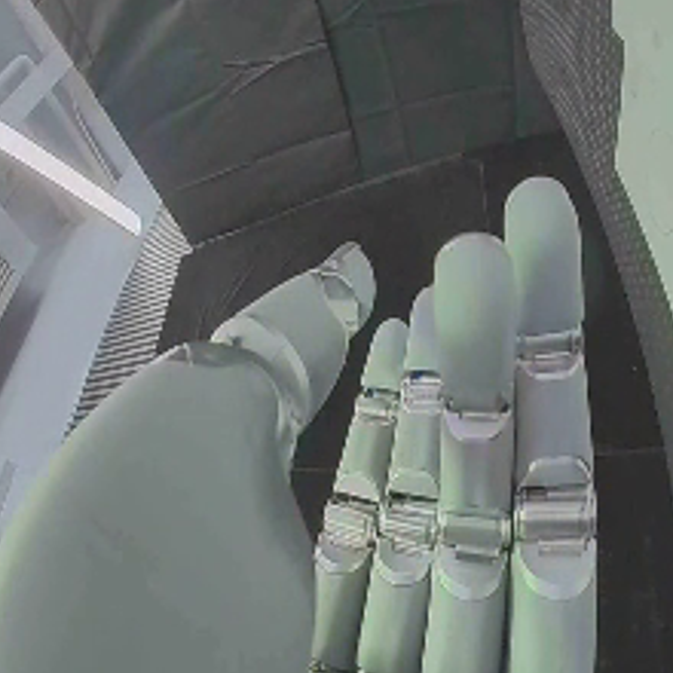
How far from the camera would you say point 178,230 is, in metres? Roughly 1.436 metres
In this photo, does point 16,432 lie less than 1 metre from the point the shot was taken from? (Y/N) N
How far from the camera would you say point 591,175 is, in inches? Roughly 16.6 inches
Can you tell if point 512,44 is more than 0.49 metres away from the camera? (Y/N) Y
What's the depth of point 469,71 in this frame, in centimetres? Roughly 96.5 centimetres
